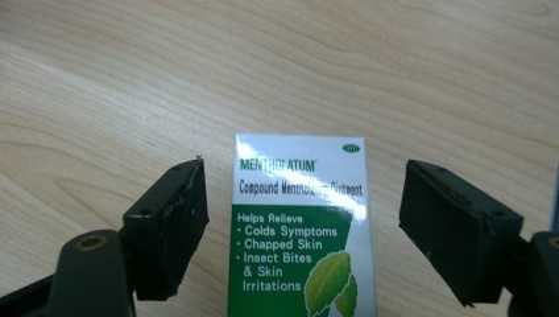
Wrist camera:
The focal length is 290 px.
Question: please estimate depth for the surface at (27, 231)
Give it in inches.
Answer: 4.9

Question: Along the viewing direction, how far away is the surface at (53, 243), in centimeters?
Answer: 12.4

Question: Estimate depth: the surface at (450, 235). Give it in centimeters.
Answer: 7.5

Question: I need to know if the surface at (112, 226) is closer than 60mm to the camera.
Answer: No.

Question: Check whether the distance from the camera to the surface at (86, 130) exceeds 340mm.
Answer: No.

